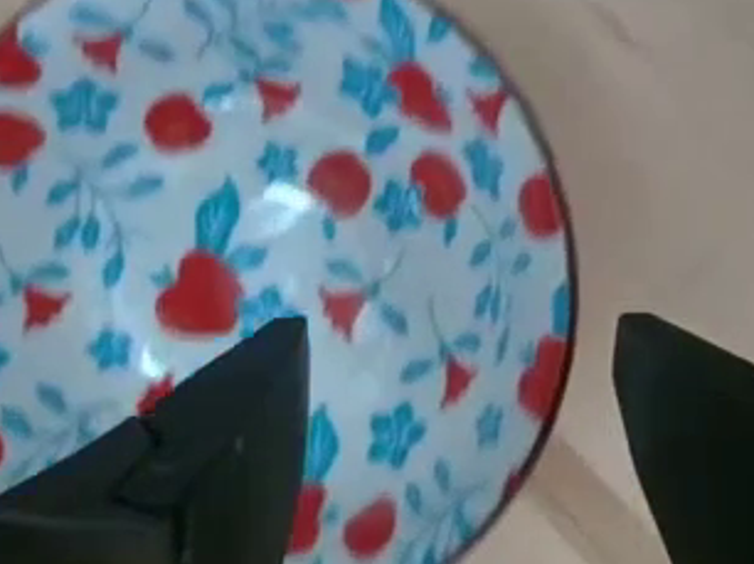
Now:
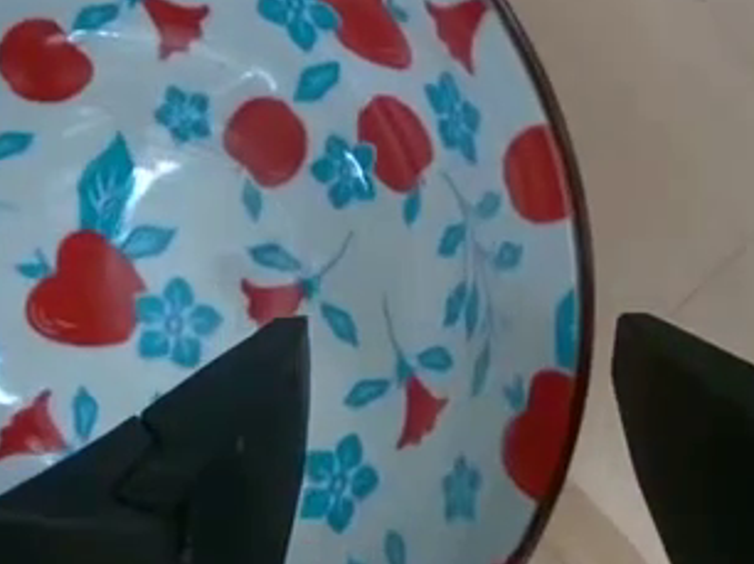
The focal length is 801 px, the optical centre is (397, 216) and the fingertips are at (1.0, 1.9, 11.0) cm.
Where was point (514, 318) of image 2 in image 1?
[525, 306]
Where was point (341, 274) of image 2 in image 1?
[396, 281]
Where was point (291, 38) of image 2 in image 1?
[363, 109]
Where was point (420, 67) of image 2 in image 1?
[458, 132]
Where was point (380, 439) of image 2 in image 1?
[427, 402]
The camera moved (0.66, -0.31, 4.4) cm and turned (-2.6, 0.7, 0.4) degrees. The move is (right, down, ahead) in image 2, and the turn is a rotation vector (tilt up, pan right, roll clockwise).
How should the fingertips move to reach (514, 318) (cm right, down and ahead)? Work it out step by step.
Match in image 1: (525, 306)
Lens distortion: small
Without the rotation = (525, 306) rotated by (2.6, -0.7, -0.4) degrees = (515, 268)
Shift in y = 268 - 318 = -50 px
Pixels from centre = 268 - 216 = 52 px
Depth = (focal length * move down - pixels from centre * move ahead) / shift = (801 * (-0.31) - 52 * 4.4) / (-50) = (-248.31 - 228.8) / (-50) = -477.11 / (-50) = 9.5 cm
Right of the camera = (x - centre x) * depth / focal length = (514 - 397) * 9.5 / 801 = 1.4 cm
Down from the camera = (y - centre y) * depth / focal length = (318 - 216) * 9.5 / 801 = 1.2 cm
Offset = (right, down, depth) - fingertips = (1.4, 1.2, 9.5) - (1.0, 1.9, 11.0) = (0.4, -0.7, -1.5) cm
Between the fingers? maybe
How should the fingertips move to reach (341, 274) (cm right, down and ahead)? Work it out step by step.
Match in image 1: (396, 281)
Lens distortion: small
Without the rotation = (396, 281) rotated by (2.6, -0.7, -0.4) degrees = (387, 245)
Shift in x = 387 - 341 = 46 px
Pixels from centre = 387 - 397 = -10 px
Depth = (focal length * move right - pixels from centre * move ahead) / shift = (801 * 0.66 - (-10) * 4.4) / 46 = (528.66 - (-44)) / 46 = 572.66 / 46 = 12.4 cm
Right of the camera = (x - centre x) * depth / focal length = (341 - 397) * 12.4 / 801 = -0.9 cm
Down from the camera = (y - centre y) * depth / focal length = (274 - 216) * 12.4 / 801 = 0.9 cm
Offset = (right, down, depth) - fingertips = (-0.9, 0.9, 12.4) - (1.0, 1.9, 11.0) = (-1.9, -1.0, 1.4) cm
Between the fingers? no
